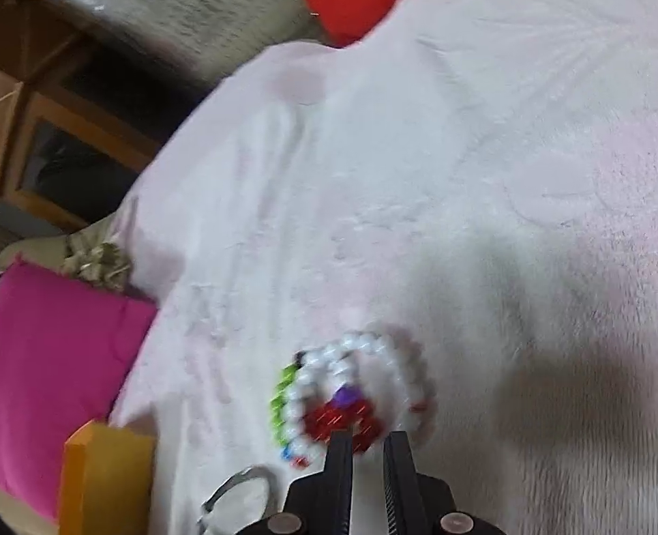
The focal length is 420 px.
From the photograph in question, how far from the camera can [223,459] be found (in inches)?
9.55

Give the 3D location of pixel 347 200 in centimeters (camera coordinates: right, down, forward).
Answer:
(1.1, -4.2, 26.6)

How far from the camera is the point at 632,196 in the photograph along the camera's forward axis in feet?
0.395

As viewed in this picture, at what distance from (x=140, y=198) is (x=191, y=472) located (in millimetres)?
505

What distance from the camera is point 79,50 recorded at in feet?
2.547

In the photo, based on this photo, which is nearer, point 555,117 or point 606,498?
point 606,498

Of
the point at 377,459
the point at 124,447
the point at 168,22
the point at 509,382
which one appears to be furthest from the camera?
the point at 168,22

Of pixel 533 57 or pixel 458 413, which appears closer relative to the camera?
pixel 458 413

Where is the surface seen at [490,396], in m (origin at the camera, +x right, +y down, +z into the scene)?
(0.055, 0.043, 0.130)

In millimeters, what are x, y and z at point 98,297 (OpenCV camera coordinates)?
(-348, 33, 565)

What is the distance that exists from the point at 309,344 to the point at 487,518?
132mm

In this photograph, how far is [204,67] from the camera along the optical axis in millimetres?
915

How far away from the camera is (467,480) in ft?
0.397

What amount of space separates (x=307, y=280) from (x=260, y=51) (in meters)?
0.827

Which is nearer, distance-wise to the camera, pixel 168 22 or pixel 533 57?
pixel 533 57

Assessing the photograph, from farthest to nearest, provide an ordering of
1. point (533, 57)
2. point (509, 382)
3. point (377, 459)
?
point (533, 57) > point (377, 459) > point (509, 382)

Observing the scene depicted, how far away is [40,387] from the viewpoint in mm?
479

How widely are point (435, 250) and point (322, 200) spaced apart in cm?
13.4

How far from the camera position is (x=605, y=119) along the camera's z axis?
142 mm

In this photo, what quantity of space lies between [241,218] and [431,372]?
0.310 m

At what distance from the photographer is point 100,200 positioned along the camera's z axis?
3.168 feet

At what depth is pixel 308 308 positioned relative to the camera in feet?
0.770

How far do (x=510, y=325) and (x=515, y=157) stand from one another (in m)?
0.081
